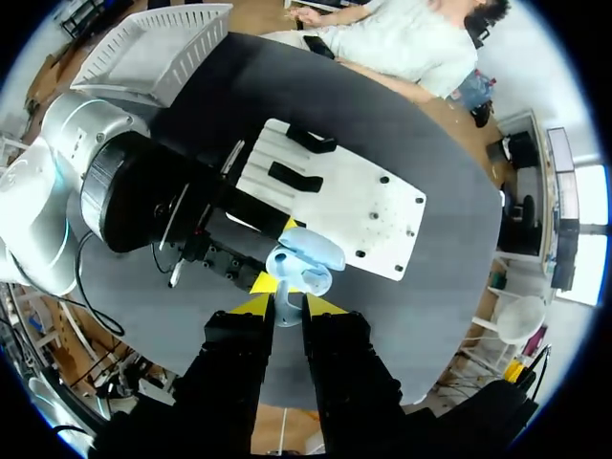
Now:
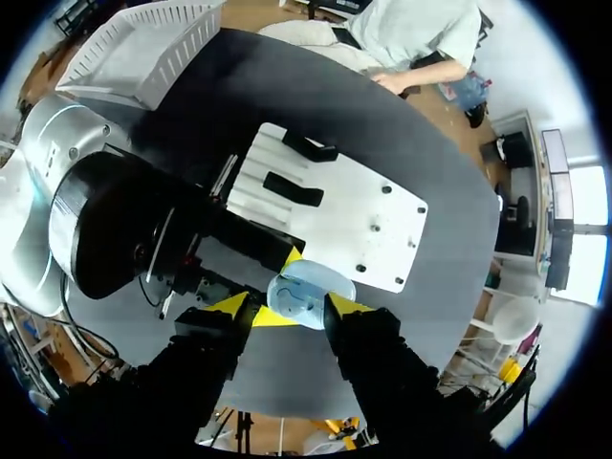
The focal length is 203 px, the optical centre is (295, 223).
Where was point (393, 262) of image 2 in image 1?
[392, 249]
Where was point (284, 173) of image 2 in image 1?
[287, 163]
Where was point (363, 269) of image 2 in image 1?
[363, 254]
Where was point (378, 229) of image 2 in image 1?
[376, 217]
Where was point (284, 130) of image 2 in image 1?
[287, 125]
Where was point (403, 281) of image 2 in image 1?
[402, 269]
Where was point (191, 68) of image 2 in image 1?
[202, 69]
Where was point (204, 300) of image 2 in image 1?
[210, 266]
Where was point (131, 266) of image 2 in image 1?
[149, 230]
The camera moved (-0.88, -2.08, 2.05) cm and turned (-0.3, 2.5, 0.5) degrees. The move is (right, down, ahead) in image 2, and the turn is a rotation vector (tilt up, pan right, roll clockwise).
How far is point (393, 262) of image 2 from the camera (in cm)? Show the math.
Match in image 1: (392, 249)
Lens distortion: too large to triangulate
Estimated depth ≈ 28.5 cm
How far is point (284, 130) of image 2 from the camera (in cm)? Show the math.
Match in image 1: (287, 125)
Lens distortion: too large to triangulate
Estimated depth ≈ 25.1 cm
